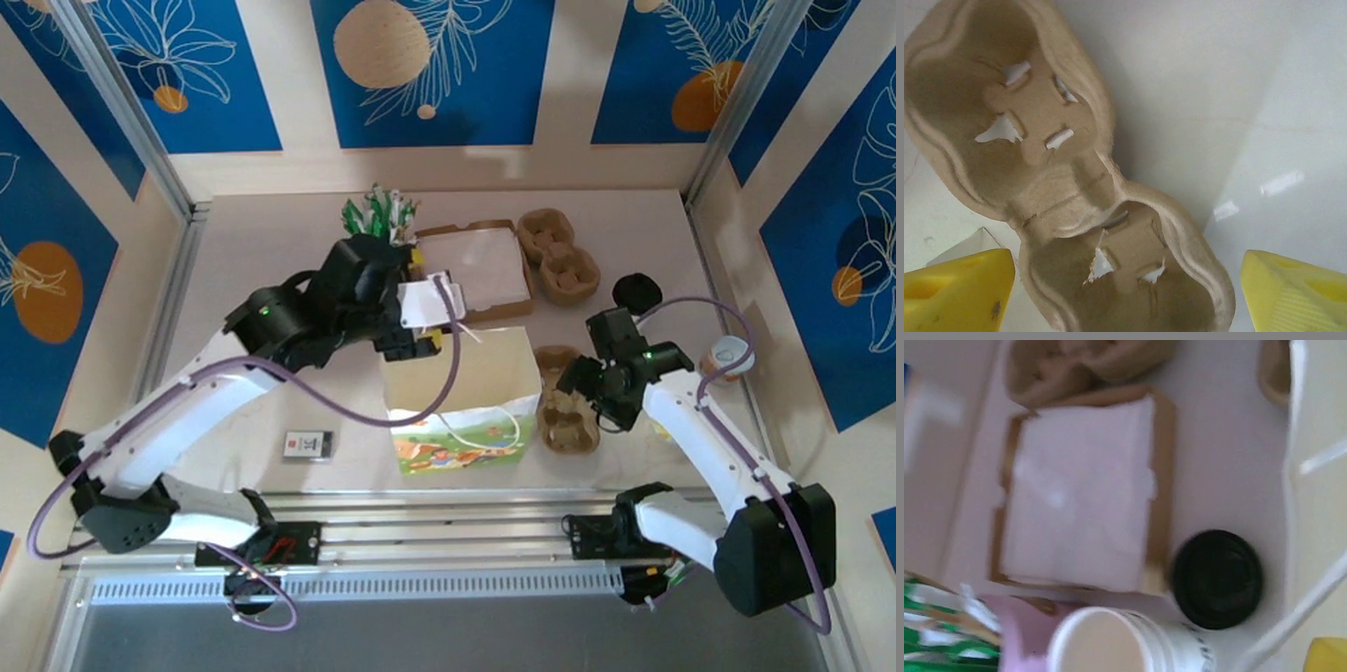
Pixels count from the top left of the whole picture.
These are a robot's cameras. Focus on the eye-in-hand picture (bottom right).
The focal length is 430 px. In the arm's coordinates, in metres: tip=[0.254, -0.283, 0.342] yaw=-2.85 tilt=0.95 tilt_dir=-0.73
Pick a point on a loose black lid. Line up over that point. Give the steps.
Loose black lid: pixel (1218, 579)
Where the gripper would land: (1344, 643)
Error right in the image ≈ -0.094 m
Error up in the image ≈ 0.059 m
Image right, in the arm's axes = (cos(yaw), sin(yaw)) = (cos(-2.85), sin(-2.85)) = (-0.958, -0.287)
Image up, in the arm's axes = (-sin(yaw), cos(yaw)) = (0.287, -0.958)
Move = error right * image right + error up * image up = -0.094 * (-0.958, -0.287) + 0.059 * (0.287, -0.958) = (0.107, -0.030) m
Target = tip + move = (0.254, -0.283) + (0.107, -0.030) = (0.361, -0.313) m
Length of the move = sqrt(0.107^2 + (-0.030)^2) = 0.111 m
Lined up already (within 0.02 m)? 0.111 >= 0.02, so no
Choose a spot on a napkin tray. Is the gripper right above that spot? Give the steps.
Napkin tray: pixel (1082, 497)
Where the gripper would land: (1344, 643)
Error right in the image ≈ -0.233 m
Error up in the image ≈ 0.162 m
Image right, in the arm's axes = (cos(yaw), sin(yaw)) = (cos(-2.85), sin(-2.85)) = (-0.958, -0.287)
Image up, in the arm's axes = (-sin(yaw), cos(yaw)) = (0.287, -0.958)
Move = error right * image right + error up * image up = -0.233 * (-0.958, -0.287) + 0.162 * (0.287, -0.958) = (0.270, -0.088) m
Target = tip + move = (0.254, -0.283) + (0.270, -0.088) = (0.524, -0.371) m
Length of the move = sqrt(0.270^2 + (-0.088)^2) = 0.284 m
Lined up (within 0.02 m)? 0.284 >= 0.02, so no
